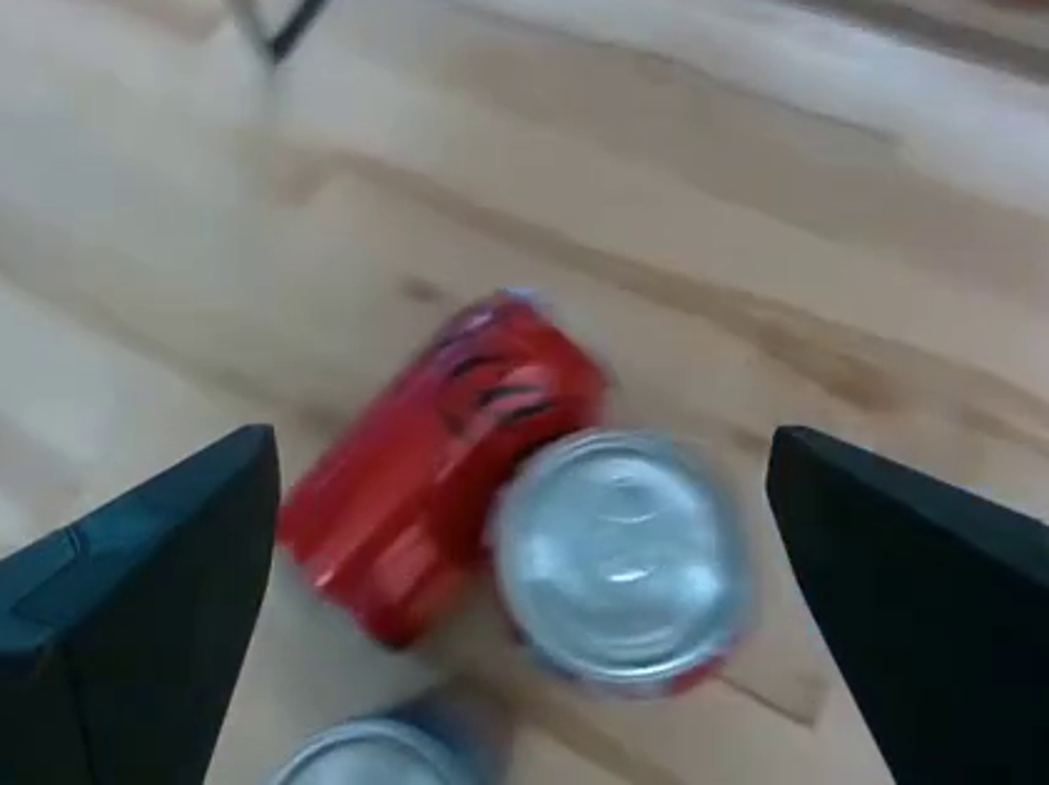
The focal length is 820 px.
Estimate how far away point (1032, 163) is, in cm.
33.2
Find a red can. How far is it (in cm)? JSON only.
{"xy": [499, 390], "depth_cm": 26.0}
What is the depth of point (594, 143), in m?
0.360
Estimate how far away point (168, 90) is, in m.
0.399
